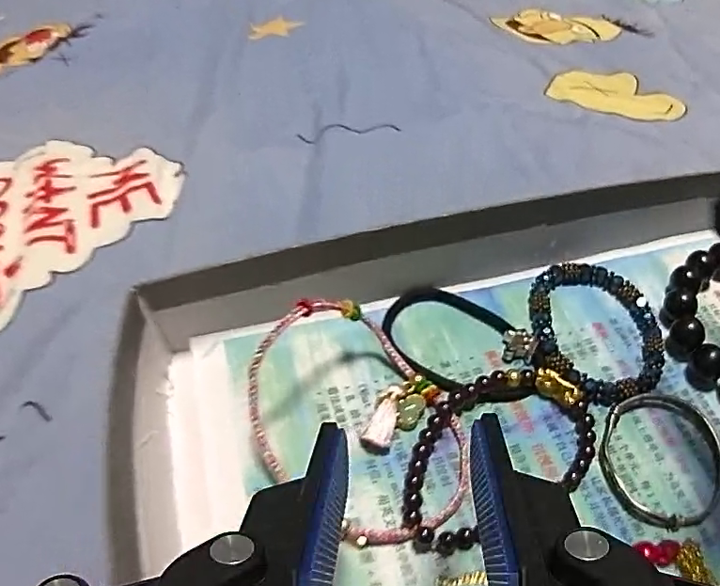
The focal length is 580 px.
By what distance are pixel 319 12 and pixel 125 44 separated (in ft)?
0.558

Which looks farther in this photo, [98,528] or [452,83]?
[452,83]

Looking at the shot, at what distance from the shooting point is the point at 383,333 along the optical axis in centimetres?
20.3

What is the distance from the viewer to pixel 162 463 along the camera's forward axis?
171 millimetres

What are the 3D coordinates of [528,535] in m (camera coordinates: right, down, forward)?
(0.024, 0.035, 0.076)

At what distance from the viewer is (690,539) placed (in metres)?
0.146

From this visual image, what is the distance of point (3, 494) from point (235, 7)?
1.508 feet

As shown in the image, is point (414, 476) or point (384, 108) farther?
point (384, 108)

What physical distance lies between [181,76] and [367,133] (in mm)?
160

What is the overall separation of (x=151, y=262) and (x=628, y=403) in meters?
0.200

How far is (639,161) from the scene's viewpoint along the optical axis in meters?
0.292

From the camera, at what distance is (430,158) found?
292 millimetres

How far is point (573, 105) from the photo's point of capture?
336mm

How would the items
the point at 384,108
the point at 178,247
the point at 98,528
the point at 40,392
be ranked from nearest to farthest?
the point at 98,528 → the point at 40,392 → the point at 178,247 → the point at 384,108

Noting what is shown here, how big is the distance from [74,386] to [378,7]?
1.371 ft

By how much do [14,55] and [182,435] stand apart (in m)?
0.458

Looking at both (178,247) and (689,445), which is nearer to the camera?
(689,445)

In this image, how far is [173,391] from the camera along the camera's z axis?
195 mm

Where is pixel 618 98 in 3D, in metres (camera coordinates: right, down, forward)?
(0.171, -0.132, 0.345)

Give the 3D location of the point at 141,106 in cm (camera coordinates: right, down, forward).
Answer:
(-14.5, -12.1, 34.8)

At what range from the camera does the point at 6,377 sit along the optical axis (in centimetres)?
19.8

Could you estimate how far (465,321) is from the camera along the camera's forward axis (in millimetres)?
213

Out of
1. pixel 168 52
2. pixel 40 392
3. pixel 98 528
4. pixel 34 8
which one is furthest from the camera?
pixel 34 8
